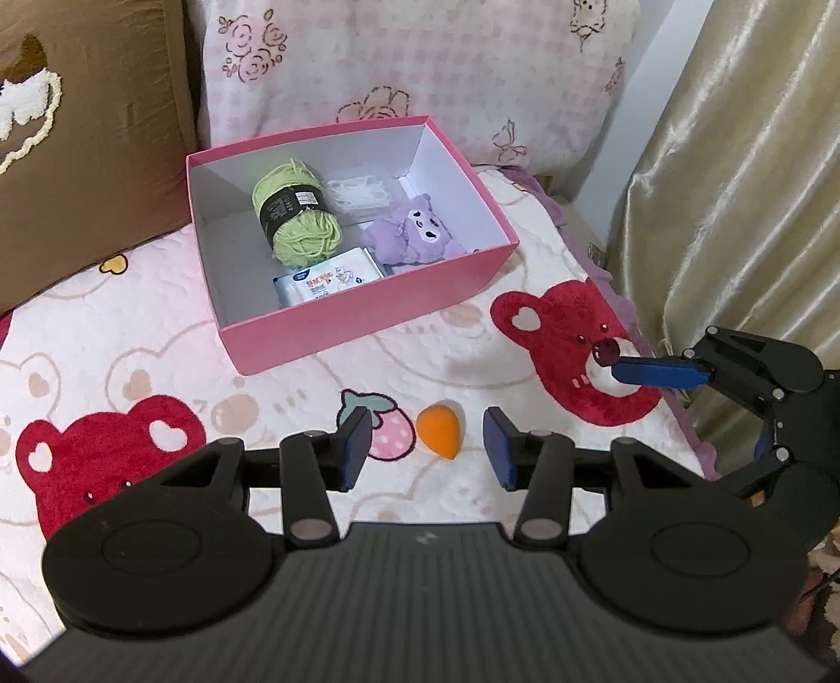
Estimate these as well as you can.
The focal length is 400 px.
Input: Which item is bigger in physical size, the green yarn ball or the orange egg-shaped sponge?
A. the orange egg-shaped sponge B. the green yarn ball
Output: B
Input: Is the green yarn ball to the left or right of the orange egg-shaped sponge in the image?
A. left B. right
Output: A
Input: Which direction on screen, down or up, brings the orange egg-shaped sponge to the pink box at 368,310?
A. up B. down
Output: A
Input: To move the purple plush at 415,237 onto the spot where the orange egg-shaped sponge at 440,435 is, which way and how far in camera left/right, up/down and forward/back?
A. 24 mm right / 187 mm up / 53 mm back B. 24 mm left / 187 mm up / 53 mm back C. 24 mm left / 187 mm down / 53 mm back D. 24 mm right / 187 mm down / 53 mm back
Output: D
Input: Tell me if the green yarn ball is up or down from the orange egg-shaped sponge in this photo.
A. down B. up
Output: B
